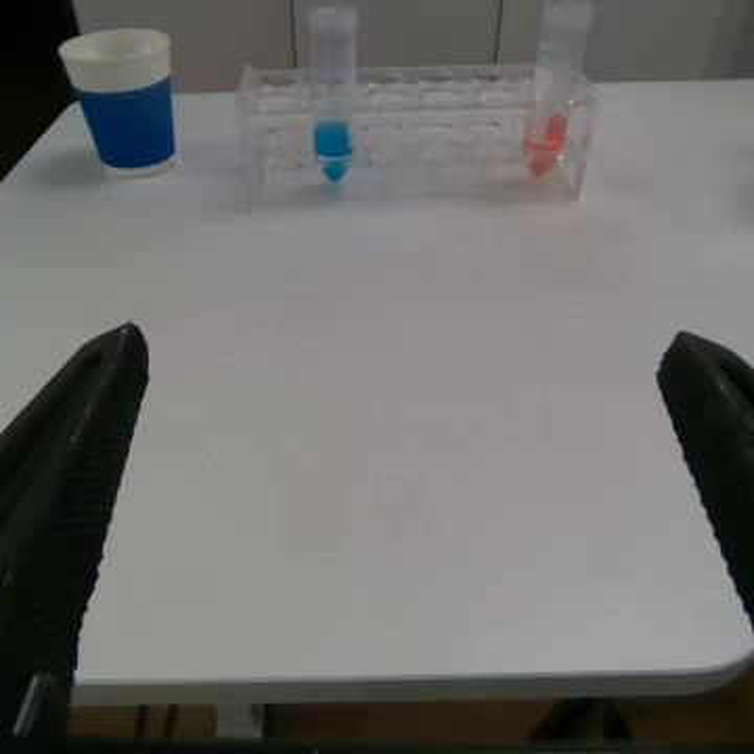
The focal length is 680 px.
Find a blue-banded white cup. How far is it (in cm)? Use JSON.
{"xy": [116, 59], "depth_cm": 45.9}
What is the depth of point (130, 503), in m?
0.285
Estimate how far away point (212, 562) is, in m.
0.262
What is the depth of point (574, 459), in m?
0.297
